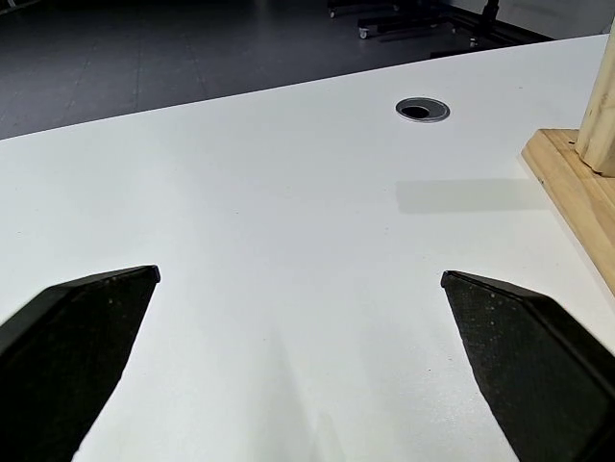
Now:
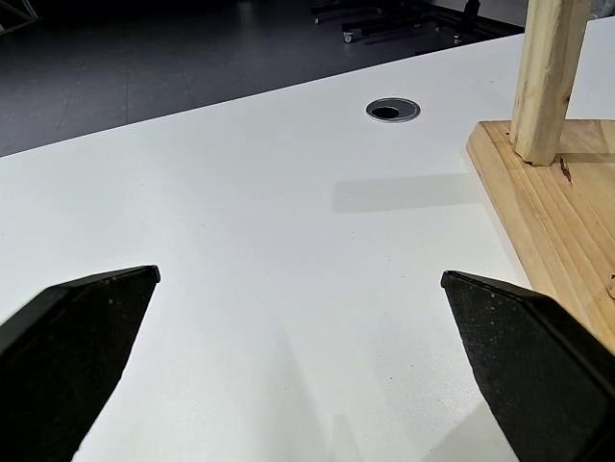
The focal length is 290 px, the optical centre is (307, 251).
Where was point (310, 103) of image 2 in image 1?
[339, 98]
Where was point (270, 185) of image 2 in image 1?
[302, 178]
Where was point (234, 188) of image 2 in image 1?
[266, 179]
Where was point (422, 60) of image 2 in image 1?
[449, 61]
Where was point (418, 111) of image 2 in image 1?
[448, 112]
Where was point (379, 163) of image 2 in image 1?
[410, 162]
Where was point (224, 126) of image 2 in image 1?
[253, 117]
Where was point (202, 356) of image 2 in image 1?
[242, 341]
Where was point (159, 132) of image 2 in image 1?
[188, 118]
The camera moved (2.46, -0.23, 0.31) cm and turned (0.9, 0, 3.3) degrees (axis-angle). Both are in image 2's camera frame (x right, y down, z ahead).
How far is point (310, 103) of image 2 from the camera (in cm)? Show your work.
Match in image 1: (339, 98)
Lens distortion: small
With the camera's turn undone = (339, 98) rotated by (-0.9, 0, -3.3) degrees = (330, 102)
Shift in x = 330 − 310 = 20 px
Pixels from centre = 330 − 307 = 23 px
Depth = (focal length × move right − pixels from centre × move ahead) / shift = (290 × 2.46 − 23 × 0.31) / 20 = (713.4 − 7.13) / 20 = 706.27 / 20 = 35.3 cm
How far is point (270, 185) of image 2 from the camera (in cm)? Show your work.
Match in image 1: (302, 178)
Lens distortion: small
With the camera's turn undone = (302, 178) rotated by (-0.9, 0, -3.3) degrees = (298, 183)
Shift in x = 298 − 270 = 28 px
Pixels from centre = 298 − 307 = -9 px
Depth = (focal length × move right − pixels from centre × move ahead) / shift = (290 × 2.46 − (-9) × 0.31) / 28 = (713.4 − (-2.79)) / 28 = 716.19 / 28 = 25.6 cm
